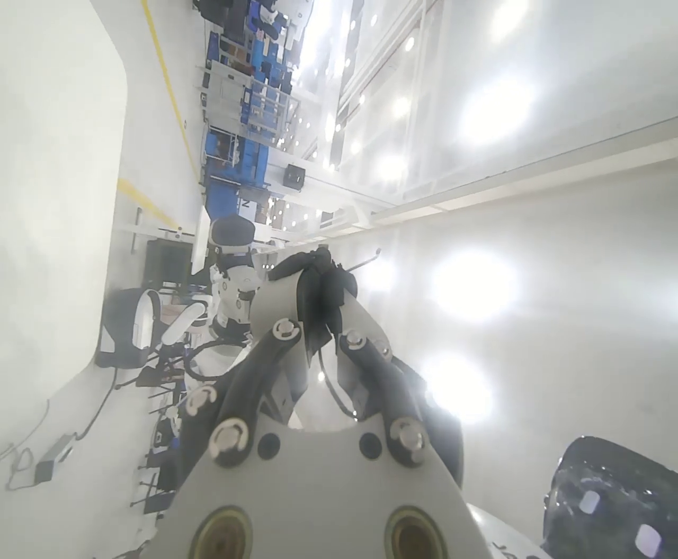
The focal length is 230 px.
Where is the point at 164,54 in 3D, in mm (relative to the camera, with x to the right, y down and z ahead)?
(-1693, -2344, 2482)

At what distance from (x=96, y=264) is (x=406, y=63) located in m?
6.329

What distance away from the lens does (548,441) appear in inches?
98.49

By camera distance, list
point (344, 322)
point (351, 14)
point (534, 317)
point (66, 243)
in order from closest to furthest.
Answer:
1. point (344, 322)
2. point (66, 243)
3. point (534, 317)
4. point (351, 14)

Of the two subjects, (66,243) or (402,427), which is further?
(66,243)

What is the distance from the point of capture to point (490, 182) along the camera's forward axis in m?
2.977

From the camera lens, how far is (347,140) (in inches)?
242.58

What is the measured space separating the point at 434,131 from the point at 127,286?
492.8 cm

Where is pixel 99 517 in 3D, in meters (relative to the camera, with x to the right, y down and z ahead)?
(-2.273, 2.404, 2.365)

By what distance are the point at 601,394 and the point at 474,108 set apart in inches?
148.46

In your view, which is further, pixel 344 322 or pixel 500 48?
pixel 500 48

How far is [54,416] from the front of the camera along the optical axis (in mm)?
1517

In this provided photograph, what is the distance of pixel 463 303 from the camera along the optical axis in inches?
135.13

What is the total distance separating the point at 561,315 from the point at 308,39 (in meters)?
6.863

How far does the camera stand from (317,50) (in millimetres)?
5387

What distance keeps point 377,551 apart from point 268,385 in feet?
0.150

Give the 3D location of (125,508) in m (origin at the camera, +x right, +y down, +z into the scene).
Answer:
(-2.613, 3.010, 3.072)

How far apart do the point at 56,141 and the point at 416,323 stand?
14.484 feet

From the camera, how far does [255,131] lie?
17.650 ft

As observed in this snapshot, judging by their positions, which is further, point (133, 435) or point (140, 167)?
point (133, 435)

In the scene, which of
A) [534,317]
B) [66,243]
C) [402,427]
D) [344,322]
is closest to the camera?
[402,427]

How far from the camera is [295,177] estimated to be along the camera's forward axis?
622.8 cm

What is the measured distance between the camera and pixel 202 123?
190.27 inches
